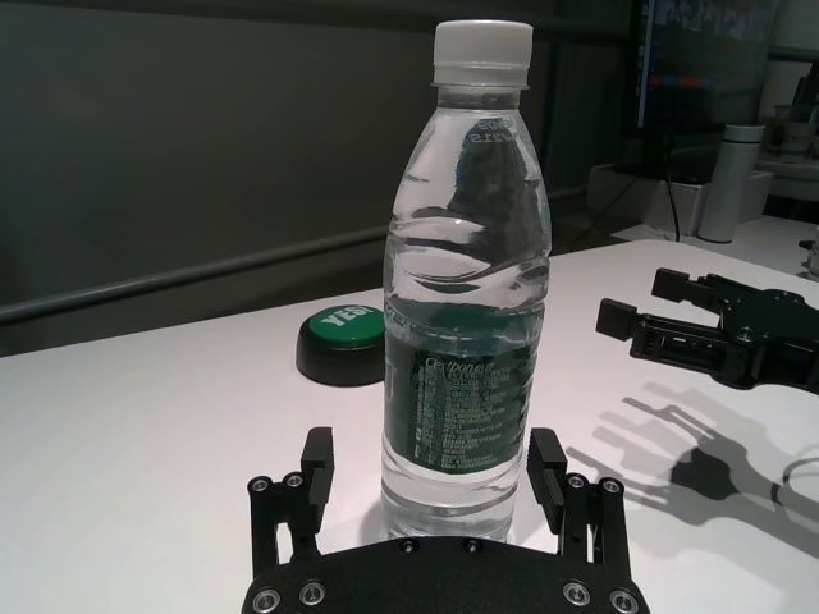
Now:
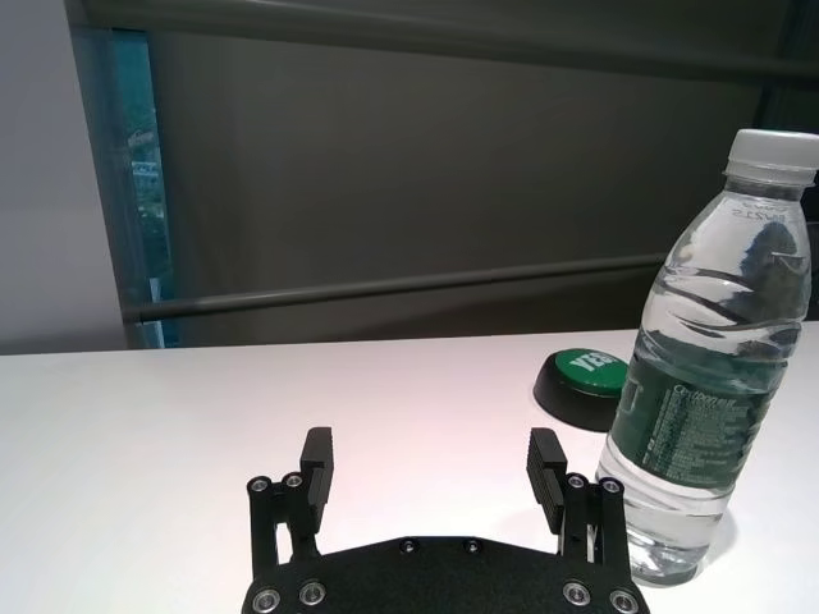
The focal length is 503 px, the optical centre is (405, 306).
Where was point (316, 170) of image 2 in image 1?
[120, 150]
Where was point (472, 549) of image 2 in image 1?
on the gripper
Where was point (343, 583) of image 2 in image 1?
on the gripper
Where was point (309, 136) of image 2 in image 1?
[103, 112]
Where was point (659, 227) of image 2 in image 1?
hidden
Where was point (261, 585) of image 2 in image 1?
on the gripper
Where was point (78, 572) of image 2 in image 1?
out of view
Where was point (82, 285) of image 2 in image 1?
out of view
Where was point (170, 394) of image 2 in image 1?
out of view
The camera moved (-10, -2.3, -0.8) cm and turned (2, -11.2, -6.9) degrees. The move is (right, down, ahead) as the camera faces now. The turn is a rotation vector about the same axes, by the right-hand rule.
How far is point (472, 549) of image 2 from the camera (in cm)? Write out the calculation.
Same point in image 1: it moves with the camera, so can't triangulate
Depth ≈ 10.8 cm
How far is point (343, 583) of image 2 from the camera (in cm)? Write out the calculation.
Same point in image 1: it moves with the camera, so can't triangulate
Depth ≈ 9.9 cm
